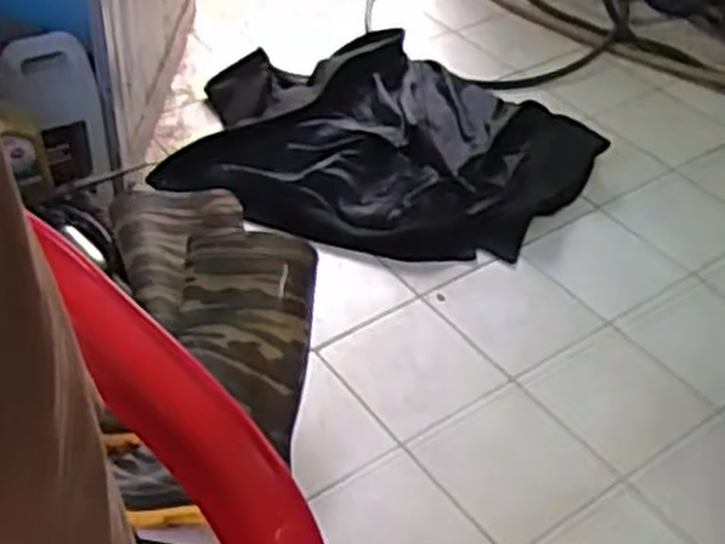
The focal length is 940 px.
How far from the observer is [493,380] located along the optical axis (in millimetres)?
1327

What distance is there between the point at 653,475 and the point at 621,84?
3.235 ft

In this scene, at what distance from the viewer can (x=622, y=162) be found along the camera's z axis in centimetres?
173.9

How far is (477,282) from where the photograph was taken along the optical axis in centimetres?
146.4

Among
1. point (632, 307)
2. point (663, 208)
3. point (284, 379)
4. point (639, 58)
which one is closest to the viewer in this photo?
point (284, 379)

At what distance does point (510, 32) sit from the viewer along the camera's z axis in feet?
6.83

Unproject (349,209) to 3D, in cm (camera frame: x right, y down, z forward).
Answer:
(-2.2, -10.0, 151.5)

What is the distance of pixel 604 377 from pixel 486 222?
12.69 inches

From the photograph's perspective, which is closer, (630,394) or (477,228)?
(630,394)

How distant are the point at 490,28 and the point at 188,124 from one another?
748 mm

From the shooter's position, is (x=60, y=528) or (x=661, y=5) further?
(x=661, y=5)

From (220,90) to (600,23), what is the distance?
35.78 inches

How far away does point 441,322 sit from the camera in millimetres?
1395

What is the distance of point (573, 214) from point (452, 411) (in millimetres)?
504

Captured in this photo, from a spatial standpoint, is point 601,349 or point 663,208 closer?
point 601,349

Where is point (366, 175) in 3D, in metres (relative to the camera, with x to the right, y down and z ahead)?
(0.006, -0.159, 1.557)

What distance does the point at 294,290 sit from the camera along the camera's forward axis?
1169mm

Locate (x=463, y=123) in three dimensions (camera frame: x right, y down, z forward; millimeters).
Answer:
(183, -271, 1725)

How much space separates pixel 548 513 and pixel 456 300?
380mm

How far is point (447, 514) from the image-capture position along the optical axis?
1154 millimetres

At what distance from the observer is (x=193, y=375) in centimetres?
52.5

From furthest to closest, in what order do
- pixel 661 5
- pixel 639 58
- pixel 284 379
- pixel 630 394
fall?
pixel 661 5
pixel 639 58
pixel 630 394
pixel 284 379

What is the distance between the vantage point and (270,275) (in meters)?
1.16
